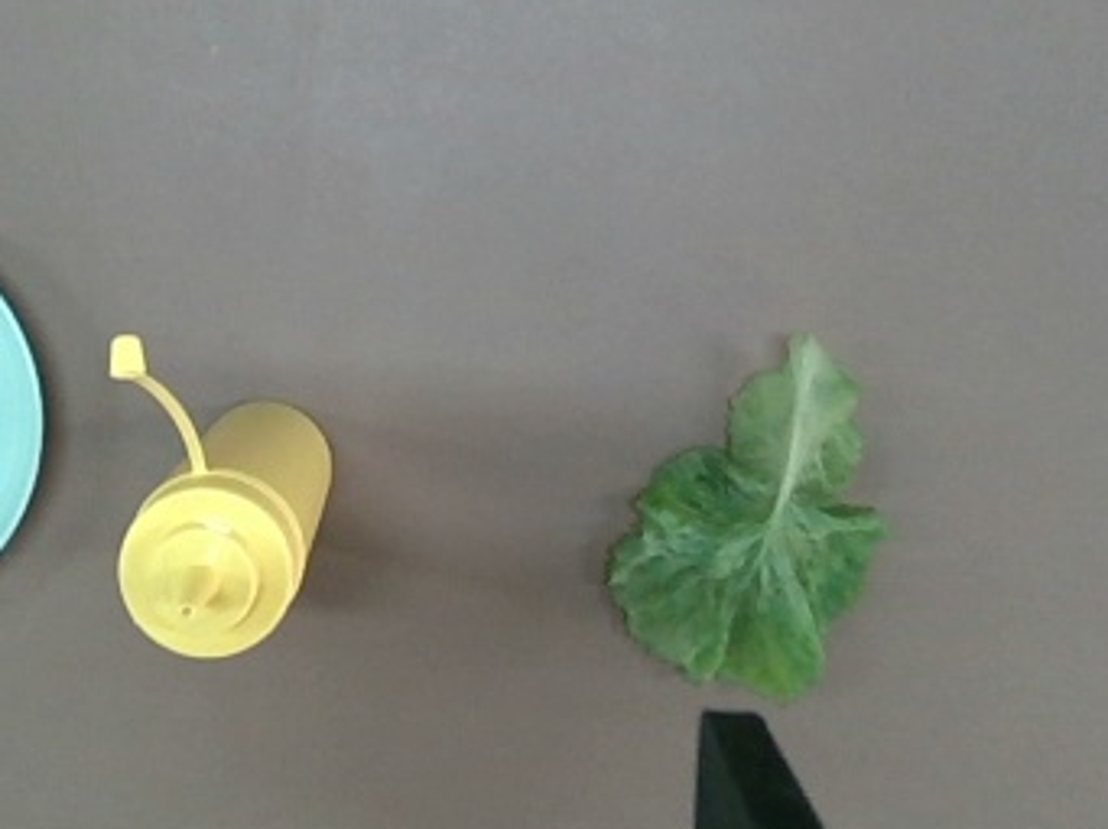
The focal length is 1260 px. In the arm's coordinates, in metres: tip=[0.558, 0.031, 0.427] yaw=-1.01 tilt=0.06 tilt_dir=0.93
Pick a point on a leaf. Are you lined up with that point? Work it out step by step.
Leaf: pixel (755, 534)
Spot straight below the gripper: (413, 359)
Error right in the picture ≈ 0.157 m
Error up in the picture ≈ -0.081 m
Picture right, in the arm's axes = (cos(yaw), sin(yaw)) = (cos(-1.01), sin(-1.01)) = (0.532, -0.847)
Picture up, in the arm's axes = (-sin(yaw), cos(yaw)) = (0.847, 0.532)
Move = error right · picture right + error up · picture up = 0.157 · (0.532, -0.847) + (-0.081) · (0.847, 0.532) = (0.015, -0.176) m
New position = tip + move = (0.558, 0.031) + (0.015, -0.176) = (0.573, -0.145) m
Length of the move = √(0.015² + (-0.176)²) = 0.177 m
Lined up (within 0.02 m)? 0.177 ≥ 0.02, so no
